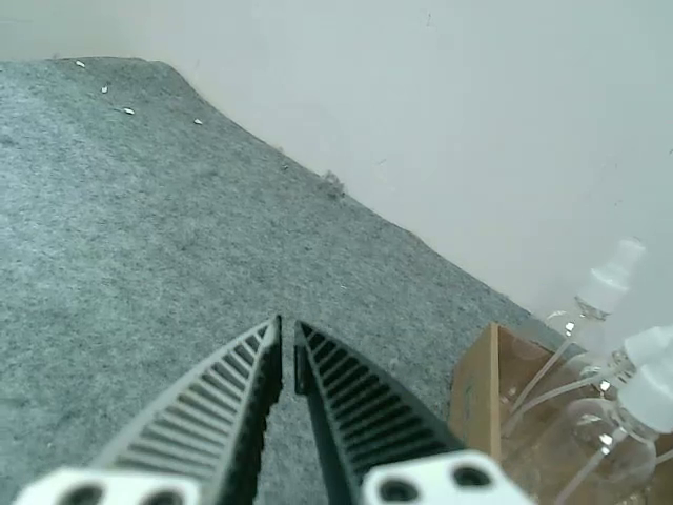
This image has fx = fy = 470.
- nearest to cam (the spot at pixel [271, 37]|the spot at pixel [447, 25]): the spot at pixel [447, 25]
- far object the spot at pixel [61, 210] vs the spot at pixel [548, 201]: the spot at pixel [548, 201]
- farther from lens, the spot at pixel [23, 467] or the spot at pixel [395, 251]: the spot at pixel [395, 251]
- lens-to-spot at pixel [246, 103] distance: 22.4 inches
